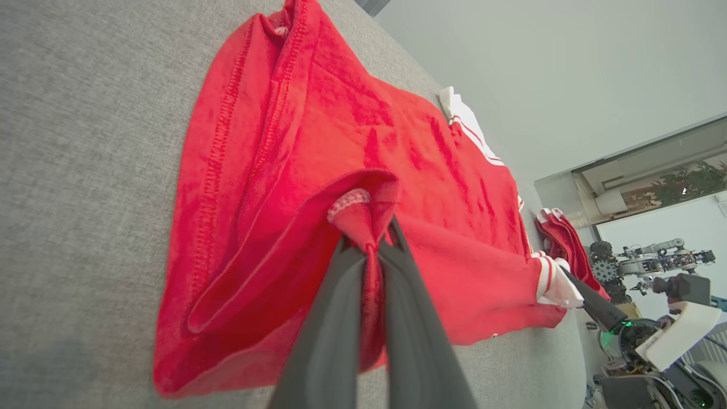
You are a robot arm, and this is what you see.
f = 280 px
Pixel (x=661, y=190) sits 329.2 centimeters from the camera.
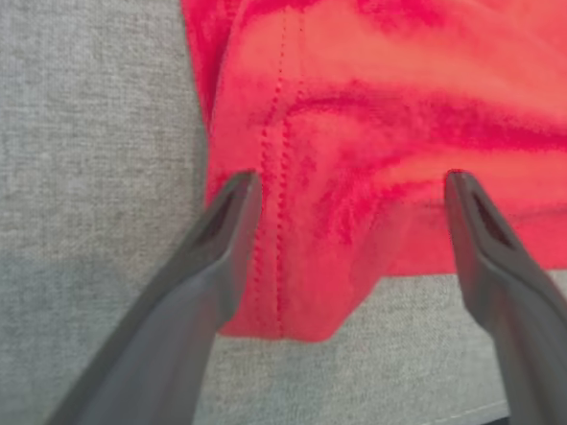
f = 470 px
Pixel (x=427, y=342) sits 15.6 centimeters from the camera.
